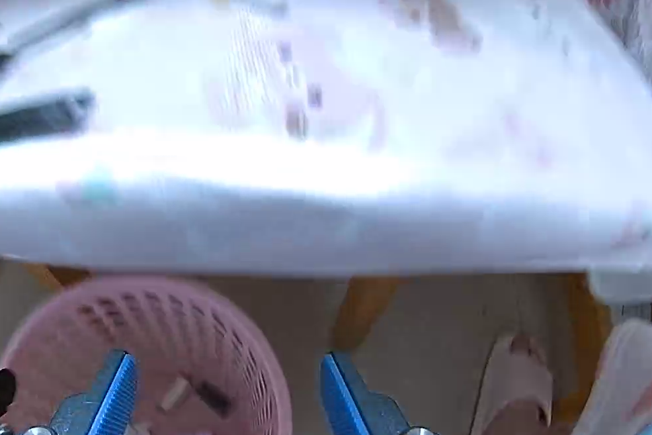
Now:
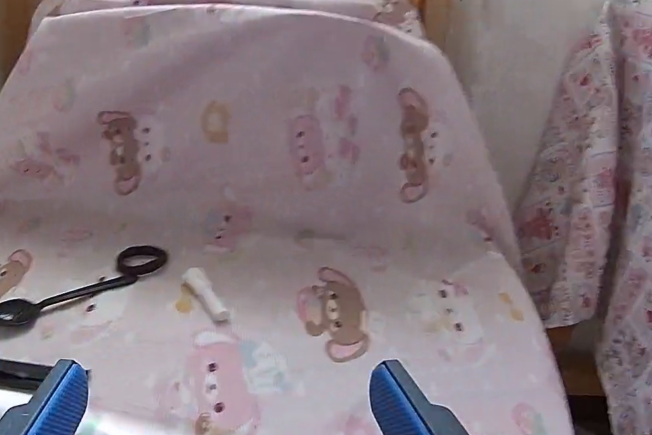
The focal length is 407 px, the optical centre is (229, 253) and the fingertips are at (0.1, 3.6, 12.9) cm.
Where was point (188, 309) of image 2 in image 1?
[226, 3]
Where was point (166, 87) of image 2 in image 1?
out of view
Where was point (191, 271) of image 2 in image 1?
out of view
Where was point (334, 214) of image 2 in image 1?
out of view
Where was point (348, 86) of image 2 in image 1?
out of view
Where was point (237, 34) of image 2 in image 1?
out of view
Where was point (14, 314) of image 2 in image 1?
out of view
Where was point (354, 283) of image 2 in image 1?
out of view
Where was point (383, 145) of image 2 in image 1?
out of view
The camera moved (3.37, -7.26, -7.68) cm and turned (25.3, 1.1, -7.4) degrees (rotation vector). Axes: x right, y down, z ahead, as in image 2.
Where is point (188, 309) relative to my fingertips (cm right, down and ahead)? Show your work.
Match in image 1: (226, 3)
Lens distortion: too large to triangulate
Estimated depth ≈ 27.8 cm
Right of the camera = (x - centre x) * depth / focal length = (188 - 229) * 27.8 / 407 = -2.8 cm
Down from the camera = (y - centre y) * depth / focal length = (309 - 253) * 27.8 / 407 = 3.8 cm
Offset = (right, down, depth) - fingertips = (-2.8, 3.8, 27.8) - (0.1, 3.6, 12.9) = (-2.9, 0.2, 14.9) cm
Is that point where the fingertips would close? no
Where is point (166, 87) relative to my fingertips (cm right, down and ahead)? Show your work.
Match in image 1: out of view, so can't triangulate
Estimated depth ≈ 31.7 cm
Right of the camera ≈ -5.3 cm
Down from the camera ≈ -13.9 cm
Offset = (right, down, depth) - fingertips = (-5.3, -13.9, 31.7) - (0.1, 3.6, 12.9) = (-5.4, -17.5, 18.8) cm
Is that point where the fingertips would close? no
